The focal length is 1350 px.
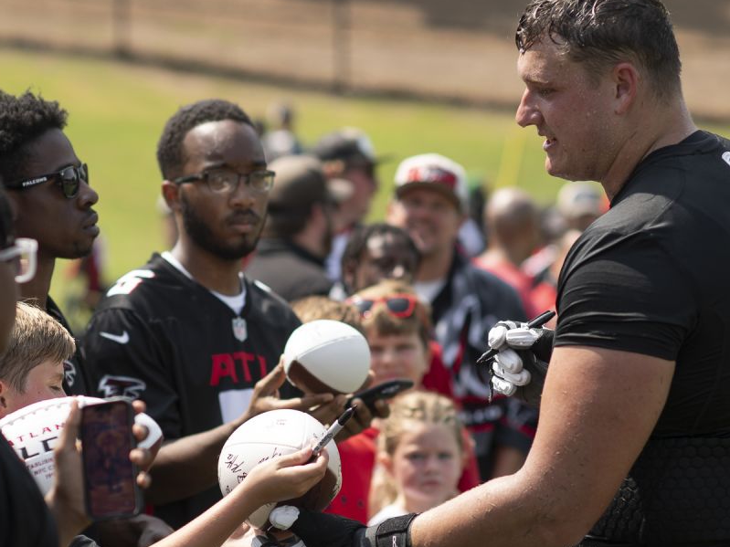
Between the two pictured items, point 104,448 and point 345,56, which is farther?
point 345,56

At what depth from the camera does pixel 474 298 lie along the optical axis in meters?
7.64

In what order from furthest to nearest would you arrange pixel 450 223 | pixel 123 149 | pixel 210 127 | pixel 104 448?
pixel 123 149
pixel 450 223
pixel 210 127
pixel 104 448

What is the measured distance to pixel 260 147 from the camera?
5.18 metres

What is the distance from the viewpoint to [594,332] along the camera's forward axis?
3.24 meters

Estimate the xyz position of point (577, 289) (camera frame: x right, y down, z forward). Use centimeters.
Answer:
(52, 4, 331)

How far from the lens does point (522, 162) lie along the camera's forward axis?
25320mm

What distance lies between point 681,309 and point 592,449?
396 mm

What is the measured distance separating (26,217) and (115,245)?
1482 centimetres

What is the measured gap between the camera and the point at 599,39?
3.47 m

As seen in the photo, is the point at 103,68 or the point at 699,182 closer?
the point at 699,182

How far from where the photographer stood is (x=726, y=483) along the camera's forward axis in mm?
3372

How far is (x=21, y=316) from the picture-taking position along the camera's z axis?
12.3 feet

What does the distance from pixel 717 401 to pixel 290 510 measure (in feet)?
3.88

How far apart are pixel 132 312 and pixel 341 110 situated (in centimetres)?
2350

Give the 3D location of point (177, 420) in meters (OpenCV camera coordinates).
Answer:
(-0.66, 0.52, 4.72)

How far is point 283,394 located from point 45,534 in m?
2.43

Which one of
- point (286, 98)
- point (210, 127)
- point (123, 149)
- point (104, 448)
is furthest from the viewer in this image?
point (286, 98)

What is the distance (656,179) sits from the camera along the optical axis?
136 inches

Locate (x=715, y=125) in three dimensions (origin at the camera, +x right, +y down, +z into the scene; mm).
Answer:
(7152, -3019, 27789)

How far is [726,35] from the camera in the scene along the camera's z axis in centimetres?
3235

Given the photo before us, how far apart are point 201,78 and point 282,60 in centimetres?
264

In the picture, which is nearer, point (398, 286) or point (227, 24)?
point (398, 286)
